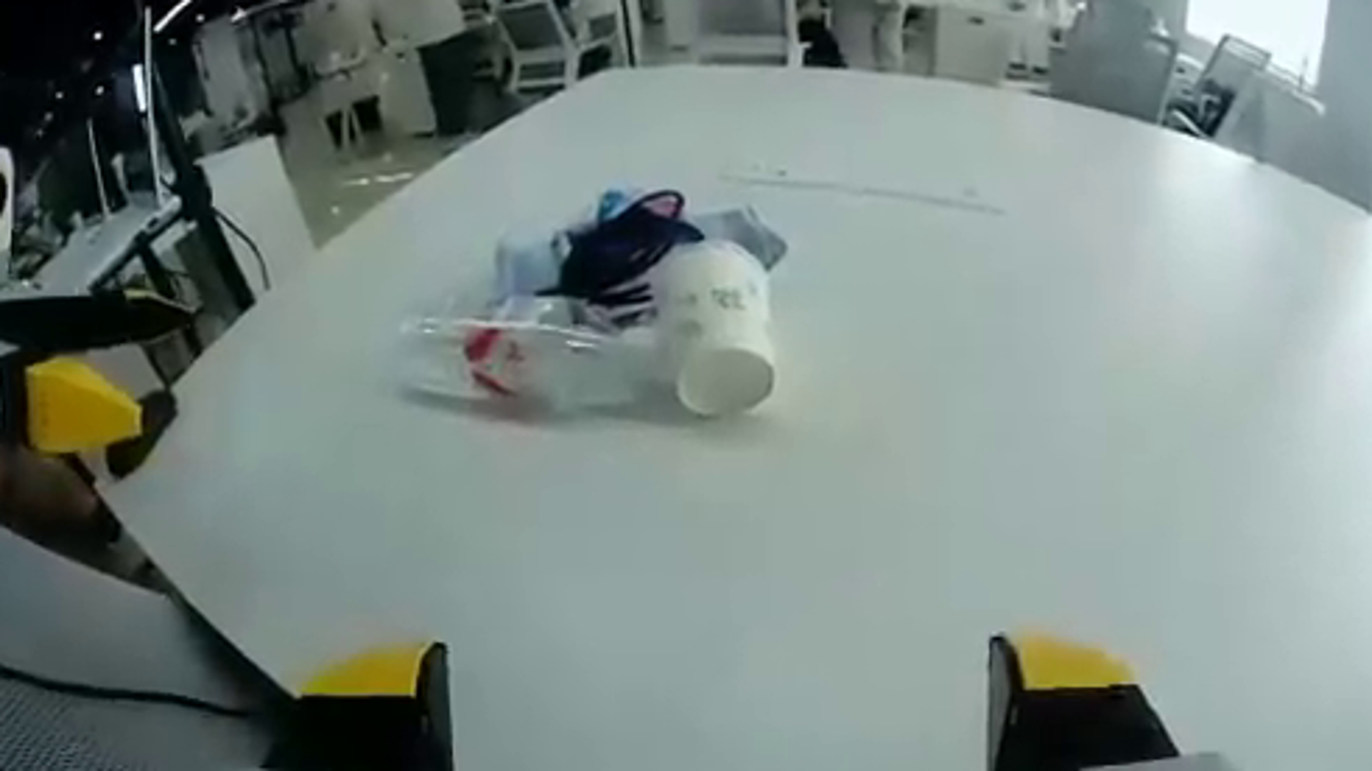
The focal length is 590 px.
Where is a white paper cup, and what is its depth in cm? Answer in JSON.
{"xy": [713, 308], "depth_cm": 31.1}
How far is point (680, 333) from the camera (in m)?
0.301
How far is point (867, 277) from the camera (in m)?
0.422
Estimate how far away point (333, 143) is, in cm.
407.9
